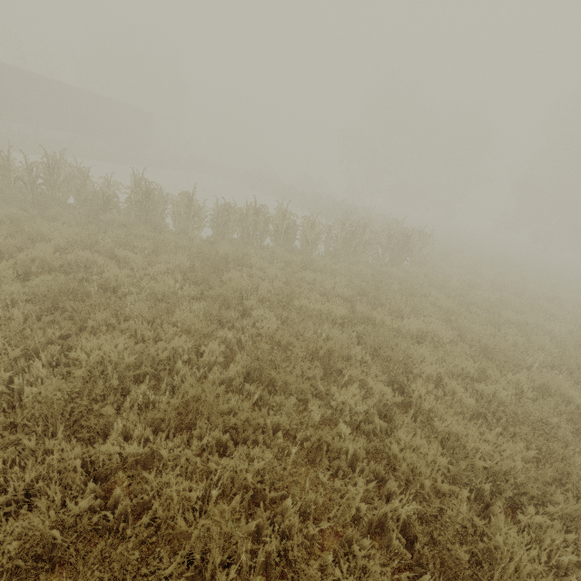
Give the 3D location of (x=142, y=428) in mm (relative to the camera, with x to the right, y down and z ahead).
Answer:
(-1643, 1542, 3236)

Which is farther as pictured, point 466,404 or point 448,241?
point 448,241

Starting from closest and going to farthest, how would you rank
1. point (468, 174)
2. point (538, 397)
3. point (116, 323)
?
1. point (116, 323)
2. point (538, 397)
3. point (468, 174)

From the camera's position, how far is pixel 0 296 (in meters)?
4.47

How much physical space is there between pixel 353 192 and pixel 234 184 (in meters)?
17.7

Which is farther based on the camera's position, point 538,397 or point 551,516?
point 538,397

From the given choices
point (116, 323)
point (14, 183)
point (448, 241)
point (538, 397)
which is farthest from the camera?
point (448, 241)

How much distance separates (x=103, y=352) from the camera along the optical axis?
379 cm

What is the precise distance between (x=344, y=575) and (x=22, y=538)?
7.70 feet

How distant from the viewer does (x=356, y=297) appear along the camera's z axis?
26.3ft

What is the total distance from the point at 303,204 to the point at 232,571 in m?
24.6

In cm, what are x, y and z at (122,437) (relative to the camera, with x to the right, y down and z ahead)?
(-175, 152, 302)

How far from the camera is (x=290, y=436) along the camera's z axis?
3797 millimetres

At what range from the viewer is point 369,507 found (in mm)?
2748

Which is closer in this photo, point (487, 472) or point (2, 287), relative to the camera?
point (487, 472)

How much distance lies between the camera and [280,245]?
11438mm

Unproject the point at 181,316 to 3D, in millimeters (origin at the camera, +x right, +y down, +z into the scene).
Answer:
(-1958, 463, 5199)
